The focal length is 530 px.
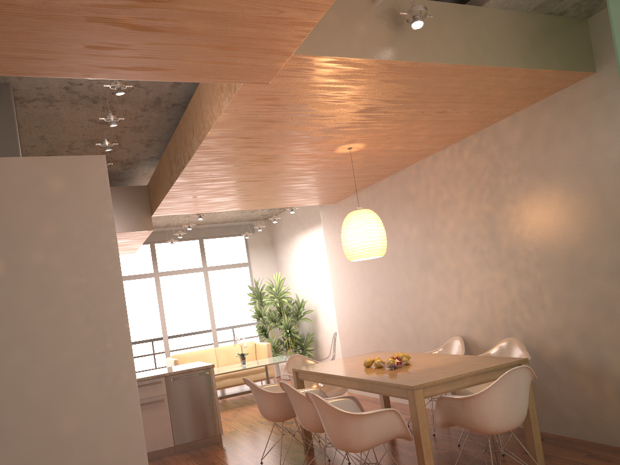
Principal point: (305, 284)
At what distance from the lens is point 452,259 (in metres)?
5.56

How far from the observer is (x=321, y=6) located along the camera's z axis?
7.01ft

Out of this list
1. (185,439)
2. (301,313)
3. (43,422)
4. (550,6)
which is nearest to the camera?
(43,422)

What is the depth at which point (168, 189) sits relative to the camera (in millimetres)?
5557

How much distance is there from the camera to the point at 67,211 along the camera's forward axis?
95.0 inches

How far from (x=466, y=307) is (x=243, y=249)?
7.08 metres

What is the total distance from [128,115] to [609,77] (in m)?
3.97

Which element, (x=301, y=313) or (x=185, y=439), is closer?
(x=185, y=439)

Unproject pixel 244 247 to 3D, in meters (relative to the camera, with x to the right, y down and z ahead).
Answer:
(-1.35, -0.82, 11.80)

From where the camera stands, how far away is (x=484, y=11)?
3494 millimetres

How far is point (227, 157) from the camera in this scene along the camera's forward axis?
15.2 feet

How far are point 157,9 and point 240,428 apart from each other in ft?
18.0

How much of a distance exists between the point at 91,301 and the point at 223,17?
134cm

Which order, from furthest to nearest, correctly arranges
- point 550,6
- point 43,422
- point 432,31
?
point 550,6, point 432,31, point 43,422

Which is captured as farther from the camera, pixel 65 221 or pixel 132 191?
pixel 132 191

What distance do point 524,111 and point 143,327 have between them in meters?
8.43

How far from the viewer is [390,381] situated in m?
3.79

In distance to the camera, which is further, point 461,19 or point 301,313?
point 301,313

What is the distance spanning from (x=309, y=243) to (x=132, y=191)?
171 inches

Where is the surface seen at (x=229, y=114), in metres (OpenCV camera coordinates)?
(-0.52, -1.16, 3.64)

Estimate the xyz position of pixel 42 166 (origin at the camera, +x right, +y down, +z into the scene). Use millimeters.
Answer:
(-1177, -526, 2389)

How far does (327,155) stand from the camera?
5.05 meters

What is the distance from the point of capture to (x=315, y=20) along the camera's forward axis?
2.24m
